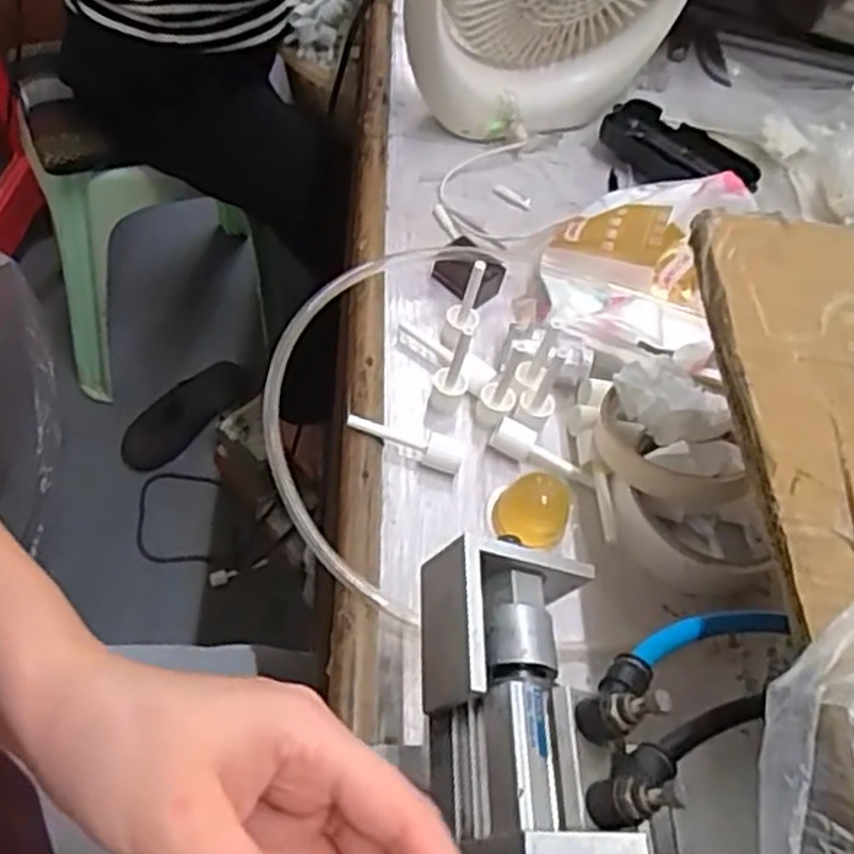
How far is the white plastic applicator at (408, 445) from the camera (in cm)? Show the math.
Opposite edges: (346, 420), (463, 462)
Actual size: about 6.6 cm
Size in pixels = sqrt((463 - 346)^2 + (462 - 420)^2) = 124 px
Focal length: about 830 px
Distance = focal length * actual size / size in pixels = 830 * 6.6 / 124 = 44.2 cm
